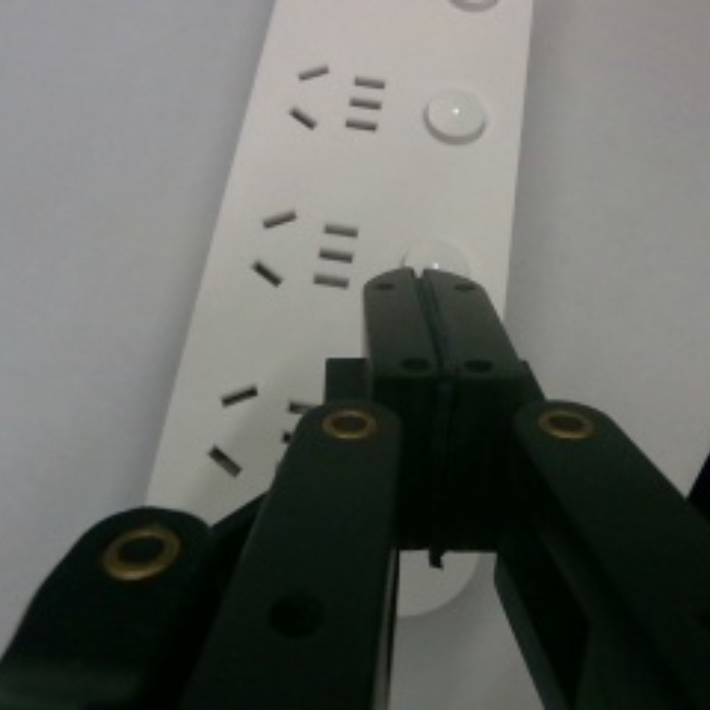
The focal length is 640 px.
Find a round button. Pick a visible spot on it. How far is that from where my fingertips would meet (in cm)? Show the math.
Where the fingertips would meet: pixel (401, 327), depth: about 10.8 cm
Round button: pixel (454, 110), depth: about 16.0 cm
Forward = object depth - fingertip depth = 16.0 - 10.8 = 5.2 cm
Right of the fingertips: about 1.5 cm
Down from the fingertips: about -5.6 cm
Straight-line distance = sqrt(forward^2 + right^2 + down^2) = sqrt(5.2^2 + 1.5^2 + (-5.6)^2) = 7.8 cm
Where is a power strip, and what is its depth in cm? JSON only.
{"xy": [371, 187], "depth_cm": 15.4}
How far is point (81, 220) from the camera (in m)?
0.182
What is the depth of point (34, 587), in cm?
15.1
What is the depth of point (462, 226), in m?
0.152
